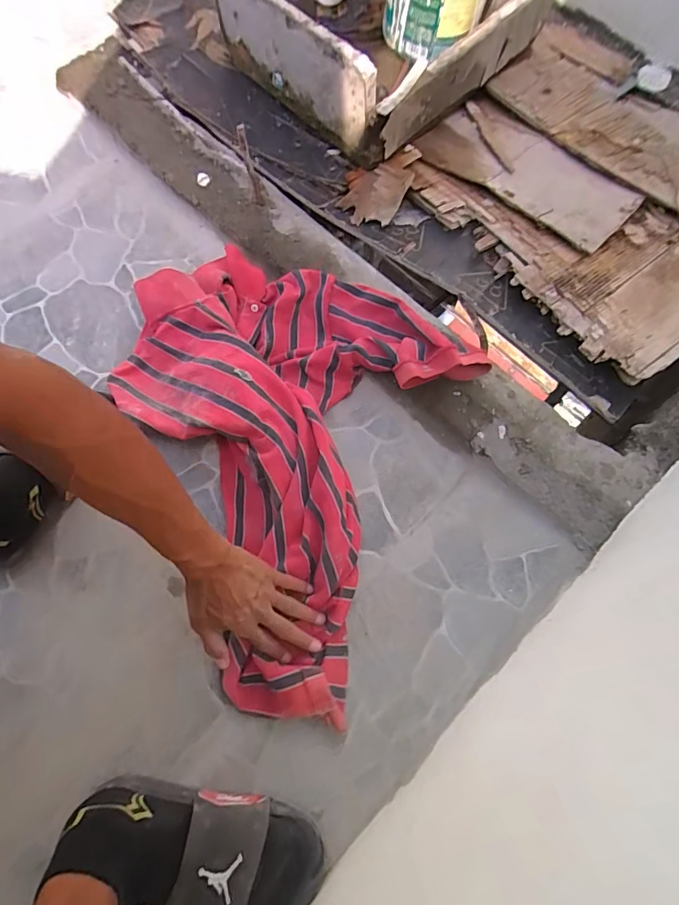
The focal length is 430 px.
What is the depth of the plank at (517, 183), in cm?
73.6
